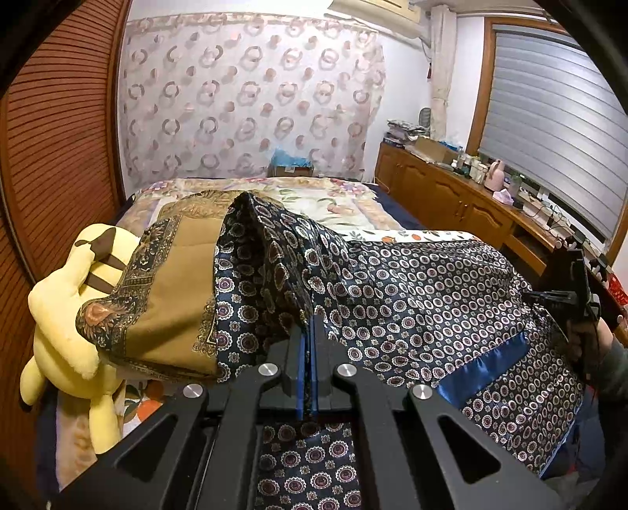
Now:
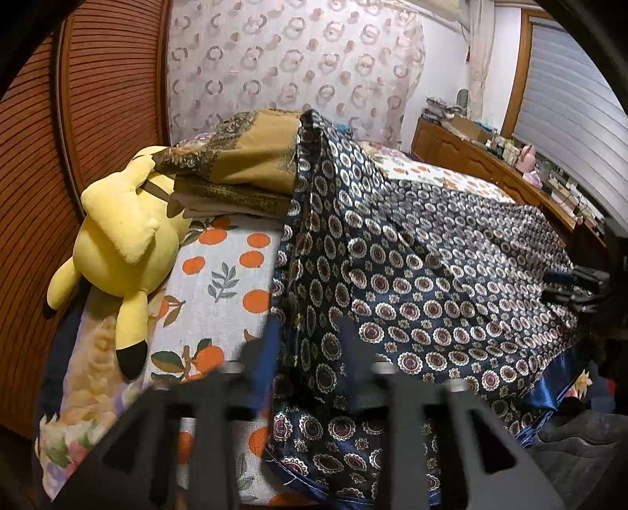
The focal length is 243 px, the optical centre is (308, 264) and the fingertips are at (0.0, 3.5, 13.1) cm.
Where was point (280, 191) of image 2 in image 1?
[204, 373]
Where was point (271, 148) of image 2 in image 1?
[184, 313]
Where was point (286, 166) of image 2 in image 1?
[206, 340]
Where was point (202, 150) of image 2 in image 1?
[109, 323]
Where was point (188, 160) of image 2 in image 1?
[98, 337]
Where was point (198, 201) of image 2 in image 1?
[124, 370]
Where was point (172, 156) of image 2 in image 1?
[83, 325]
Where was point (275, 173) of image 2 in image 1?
[192, 355]
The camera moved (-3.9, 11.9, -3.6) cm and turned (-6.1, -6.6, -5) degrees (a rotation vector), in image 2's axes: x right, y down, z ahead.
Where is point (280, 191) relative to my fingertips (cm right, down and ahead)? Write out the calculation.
Same point in image 1: (204, 373)
Lens distortion: too large to triangulate
Estimated depth ~ 20.3 cm
Right of the camera ~ -2.4 cm
Down from the camera ~ -6.3 cm
Offset = (right, down, depth) - fingertips = (-2.4, -6.3, 20.3) - (0.0, 3.5, 13.1) = (-2.4, -9.8, 7.2) cm
Between the fingers? no
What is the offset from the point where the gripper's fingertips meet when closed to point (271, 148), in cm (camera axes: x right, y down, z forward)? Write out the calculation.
Same point in image 1: (184, 313)
Lens distortion: too large to triangulate
Estimated depth ~ 20.8 cm
Right of the camera ~ -3.5 cm
Down from the camera ~ -11.0 cm
Offset = (right, down, depth) - fingertips = (-3.5, -11.0, 20.8) - (0.0, 3.5, 13.1) = (-3.5, -14.5, 7.7) cm
Between the fingers? no
